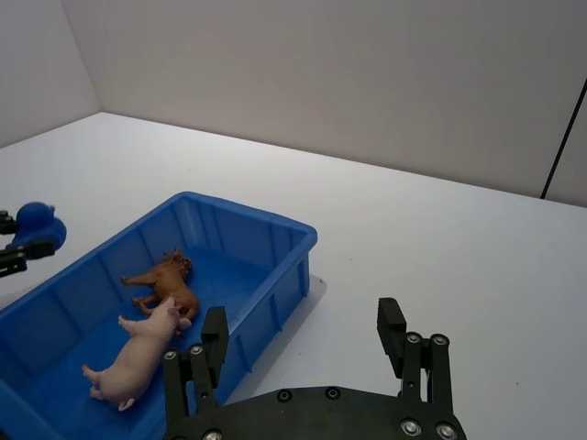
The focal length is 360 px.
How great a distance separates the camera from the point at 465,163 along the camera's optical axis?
502 millimetres

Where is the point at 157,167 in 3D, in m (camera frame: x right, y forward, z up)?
(-0.236, 0.630, 0.093)

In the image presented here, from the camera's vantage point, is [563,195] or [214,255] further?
[563,195]

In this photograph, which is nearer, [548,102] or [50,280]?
[50,280]

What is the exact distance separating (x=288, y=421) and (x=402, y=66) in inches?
18.80

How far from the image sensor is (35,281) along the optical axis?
41.4 centimetres

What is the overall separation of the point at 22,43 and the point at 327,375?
34.04 inches

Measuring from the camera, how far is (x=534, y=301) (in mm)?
338

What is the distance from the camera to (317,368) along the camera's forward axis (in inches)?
11.86

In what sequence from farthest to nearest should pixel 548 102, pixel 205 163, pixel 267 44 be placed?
pixel 205 163 → pixel 267 44 → pixel 548 102

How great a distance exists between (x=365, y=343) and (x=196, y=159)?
17.79 inches

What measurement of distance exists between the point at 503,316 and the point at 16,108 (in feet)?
3.074

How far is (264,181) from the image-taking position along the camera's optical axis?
55.8 cm

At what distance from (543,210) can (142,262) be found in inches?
18.60

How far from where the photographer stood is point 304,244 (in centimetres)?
32.1

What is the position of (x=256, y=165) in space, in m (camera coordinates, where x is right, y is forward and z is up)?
(-0.059, 0.599, 0.091)

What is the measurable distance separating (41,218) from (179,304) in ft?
0.523

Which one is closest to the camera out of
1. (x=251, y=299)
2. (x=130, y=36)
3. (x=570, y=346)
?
(x=251, y=299)

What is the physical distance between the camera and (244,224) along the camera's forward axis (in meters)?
0.376

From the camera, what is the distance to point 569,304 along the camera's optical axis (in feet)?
1.085

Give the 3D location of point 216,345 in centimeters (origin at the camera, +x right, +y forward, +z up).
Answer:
(-3.2, 15.2, -5.3)

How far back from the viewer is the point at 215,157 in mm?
638

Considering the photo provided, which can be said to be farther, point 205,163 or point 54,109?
point 54,109
